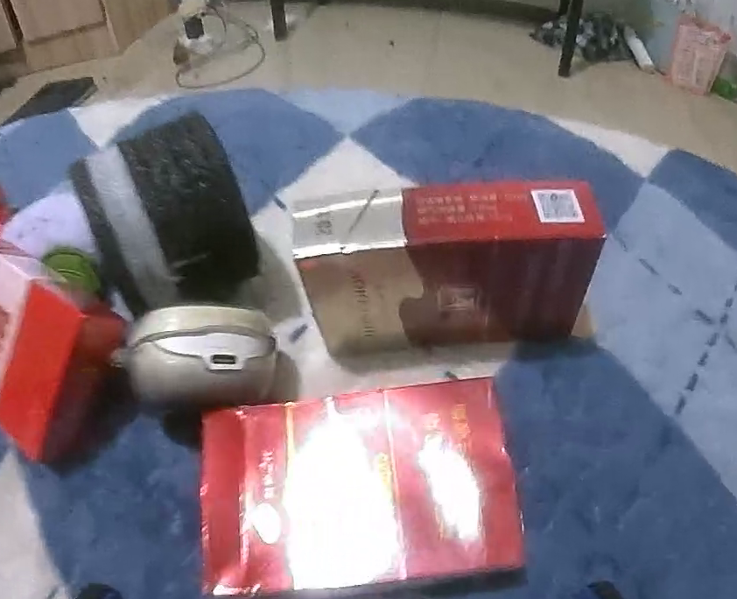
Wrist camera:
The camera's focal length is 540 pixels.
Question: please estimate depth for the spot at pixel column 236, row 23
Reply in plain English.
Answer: Along the camera's viewing axis, the spot at pixel column 236, row 23 is 59.7 in out.

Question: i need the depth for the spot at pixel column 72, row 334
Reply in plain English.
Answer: Looking through the camera, the spot at pixel column 72, row 334 is about 6.1 in away.

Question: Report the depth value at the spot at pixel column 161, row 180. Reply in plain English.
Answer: From the lens, the spot at pixel column 161, row 180 is about 6.3 in away.

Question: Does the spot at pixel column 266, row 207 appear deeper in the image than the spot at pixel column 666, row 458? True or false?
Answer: True.

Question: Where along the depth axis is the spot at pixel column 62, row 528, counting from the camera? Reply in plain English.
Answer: Along the camera's viewing axis, the spot at pixel column 62, row 528 is 6.3 in out.

